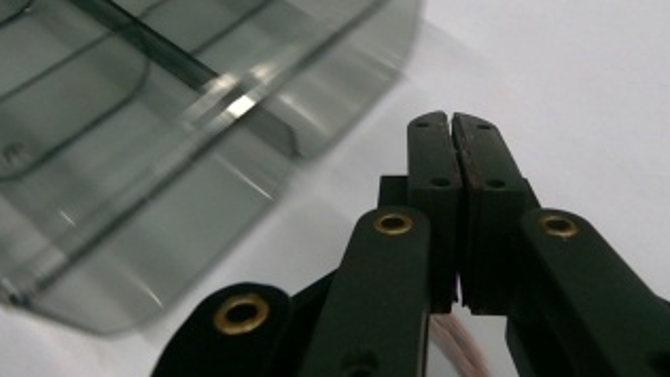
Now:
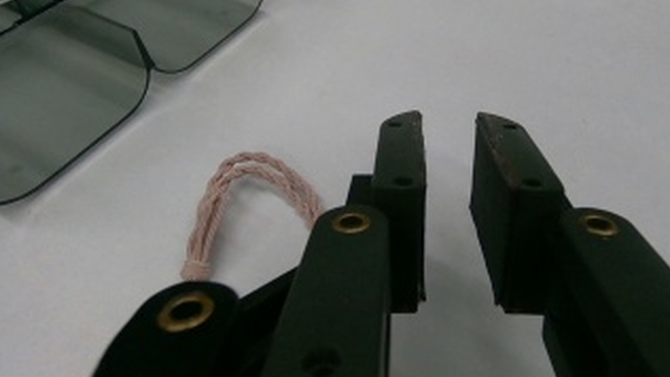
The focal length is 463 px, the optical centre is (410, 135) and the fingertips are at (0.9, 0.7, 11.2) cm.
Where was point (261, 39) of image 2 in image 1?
[401, 112]
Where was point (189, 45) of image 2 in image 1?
[333, 123]
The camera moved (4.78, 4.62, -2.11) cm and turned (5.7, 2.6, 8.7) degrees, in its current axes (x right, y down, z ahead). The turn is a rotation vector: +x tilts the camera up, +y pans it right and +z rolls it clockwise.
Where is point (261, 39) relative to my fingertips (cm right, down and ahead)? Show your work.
Match in image 1: (401, 112)
Lens distortion: small
Corrected for the turn = (401, 112) rotated by (-5.7, -2.6, -8.7) degrees = (380, 161)
Disparity in y = 161 - 39 = 122 px
Pixels from centre = 161 - 135 = 26 px
Depth = (focal length * move down - pixels from centre * move ahead) / disparity = (463 * 4.62 - 26 * (-2.11)) / 122 = (2139.06 - (-54.86)) / 122 = 2193.92 / 122 = 18.0 cm
Right of the camera = (x - centre x) * depth / focal length = (261 - 410) * 18.0 / 463 = -5.8 cm
Down from the camera = (y - centre y) * depth / focal length = (39 - 135) * 18.0 / 463 = -3.7 cm
From the fingertips = (right, down, depth) - fingertips = (-5.8, -3.7, 18.0) - (0.9, 0.7, 11.2) = (-6.7, -4.4, 6.8) cm
Between the fingers? no
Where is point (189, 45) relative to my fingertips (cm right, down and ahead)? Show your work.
Match in image 1: (333, 123)
Lens distortion: small
Corrected for the turn = (333, 123) rotated by (-5.7, -2.6, -8.7) degrees = (314, 183)
Disparity in y = 183 - 45 = 138 px
Pixels from centre = 183 - 135 = 48 px
Depth = (focal length * move down - pixels from centre * move ahead) / disparity = (463 * 4.62 - 48 * (-2.11)) / 138 = (2139.06 - (-101.28)) / 138 = 2240.34 / 138 = 16.2 cm
Right of the camera = (x - centre x) * depth / focal length = (189 - 410) * 16.2 / 463 = -7.7 cm
Down from the camera = (y - centre y) * depth / focal length = (45 - 135) * 16.2 / 463 = -3.1 cm
From the fingertips = (right, down, depth) - fingertips = (-7.7, -3.1, 16.2) - (0.9, 0.7, 11.2) = (-8.6, -3.8, 5.0) cm
Between the fingers? no
